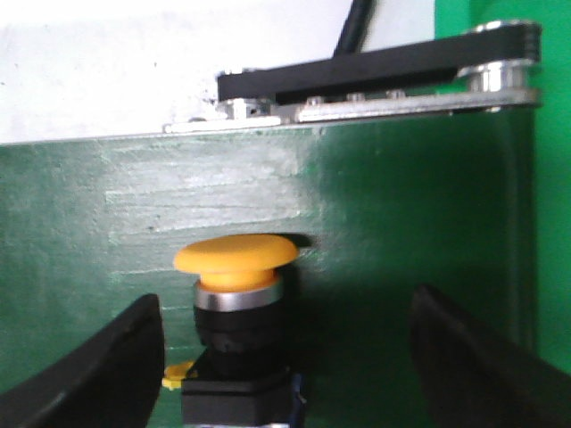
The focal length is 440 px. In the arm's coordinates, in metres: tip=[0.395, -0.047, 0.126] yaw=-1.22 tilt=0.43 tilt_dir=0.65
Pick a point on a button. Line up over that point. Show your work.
Button: pixel (236, 308)
Spot straight below the gripper: (309, 296)
Offset right in the image ≈ -0.021 m
Offset up in the image ≈ 0.000 m
Image right, in the arm's axes = (cos(yaw), sin(yaw)) = (cos(-1.22), sin(-1.22)) = (0.344, -0.939)
Image up, in the arm's axes = (-sin(yaw), cos(yaw)) = (0.939, 0.344)
Move = offset right × image right + offset up × image up = -0.021 × (0.344, -0.939) + 0.000 × (0.939, 0.344) = (-0.007, 0.020) m
New position = tip + move = (0.395, -0.047) + (-0.007, 0.020) = (0.388, -0.027) m
Distance to move = √((-0.007)² + 0.020²) = 0.021 m
Lined up already (within 0.02 m)? 0.021 ≥ 0.02, so no
